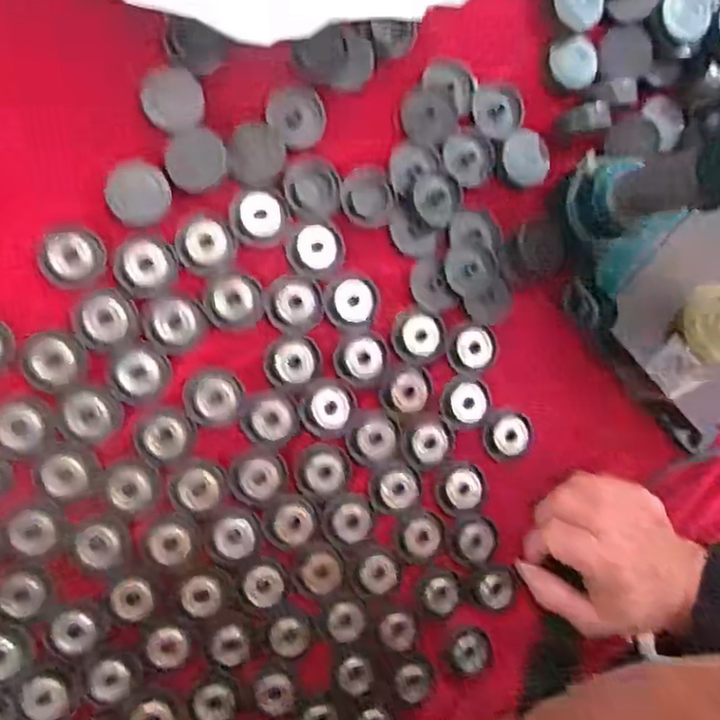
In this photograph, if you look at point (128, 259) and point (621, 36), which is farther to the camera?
point (621, 36)

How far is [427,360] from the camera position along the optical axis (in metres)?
0.422

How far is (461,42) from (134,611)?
376mm

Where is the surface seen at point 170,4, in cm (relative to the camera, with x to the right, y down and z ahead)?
(-9.6, -18.1, 35.6)

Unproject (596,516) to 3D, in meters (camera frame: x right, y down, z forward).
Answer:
(0.143, 0.094, 0.422)

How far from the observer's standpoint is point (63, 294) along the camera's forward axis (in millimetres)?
367

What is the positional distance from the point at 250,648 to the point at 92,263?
0.232 m

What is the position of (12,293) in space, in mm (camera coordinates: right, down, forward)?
(-180, -35, 362)

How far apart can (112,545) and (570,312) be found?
311mm

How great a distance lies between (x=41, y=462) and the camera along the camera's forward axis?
1.211ft

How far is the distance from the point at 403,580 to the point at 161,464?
0.161m

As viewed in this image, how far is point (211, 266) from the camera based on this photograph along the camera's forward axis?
1.267 feet

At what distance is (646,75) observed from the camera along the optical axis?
17.51 inches

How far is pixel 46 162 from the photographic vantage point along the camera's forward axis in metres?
0.360

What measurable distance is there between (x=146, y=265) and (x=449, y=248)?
0.177 meters

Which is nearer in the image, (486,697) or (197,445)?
(197,445)

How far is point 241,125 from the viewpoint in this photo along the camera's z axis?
391mm

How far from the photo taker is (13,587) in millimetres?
370

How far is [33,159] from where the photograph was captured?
1.175ft

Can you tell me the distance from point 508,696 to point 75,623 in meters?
0.261

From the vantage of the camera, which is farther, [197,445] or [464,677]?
[464,677]
